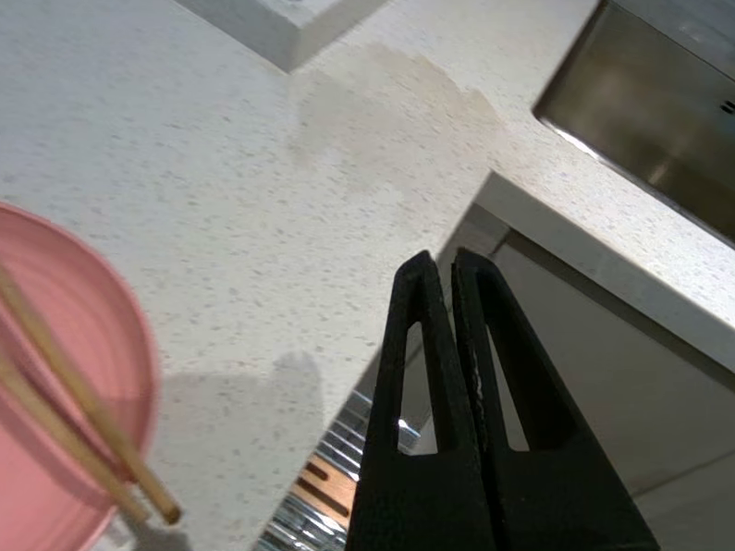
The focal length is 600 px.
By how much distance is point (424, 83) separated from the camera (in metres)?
0.497

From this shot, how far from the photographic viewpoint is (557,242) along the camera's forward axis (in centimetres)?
47.8

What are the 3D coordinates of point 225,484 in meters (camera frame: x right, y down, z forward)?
(-0.063, 0.093, 0.264)

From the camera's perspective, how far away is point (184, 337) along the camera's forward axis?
301mm

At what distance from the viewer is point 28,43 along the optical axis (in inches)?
14.84

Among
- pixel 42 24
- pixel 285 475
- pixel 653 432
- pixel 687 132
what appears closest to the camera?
pixel 285 475

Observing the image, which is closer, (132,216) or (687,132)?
(132,216)

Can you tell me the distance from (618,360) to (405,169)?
0.300 metres

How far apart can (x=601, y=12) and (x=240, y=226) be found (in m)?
0.664

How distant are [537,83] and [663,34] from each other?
1.220 ft

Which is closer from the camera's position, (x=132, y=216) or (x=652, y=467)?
(x=132, y=216)

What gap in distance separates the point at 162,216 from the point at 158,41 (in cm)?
15.0

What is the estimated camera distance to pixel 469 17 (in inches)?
23.68

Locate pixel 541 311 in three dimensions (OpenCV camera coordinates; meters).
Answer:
(0.166, 0.034, 0.564)

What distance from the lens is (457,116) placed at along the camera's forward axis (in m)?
0.486

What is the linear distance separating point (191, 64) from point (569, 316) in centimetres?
38.5

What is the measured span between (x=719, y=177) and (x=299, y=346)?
80.2cm

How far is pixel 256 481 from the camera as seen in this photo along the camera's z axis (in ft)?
0.889

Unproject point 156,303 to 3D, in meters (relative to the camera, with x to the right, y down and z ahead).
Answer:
(-0.106, 0.015, 0.307)

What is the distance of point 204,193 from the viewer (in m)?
0.357

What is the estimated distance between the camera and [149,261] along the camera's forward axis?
1.049ft

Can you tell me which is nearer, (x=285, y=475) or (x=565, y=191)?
(x=285, y=475)

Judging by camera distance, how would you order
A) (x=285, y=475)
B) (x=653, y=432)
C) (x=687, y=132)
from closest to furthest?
(x=285, y=475)
(x=653, y=432)
(x=687, y=132)
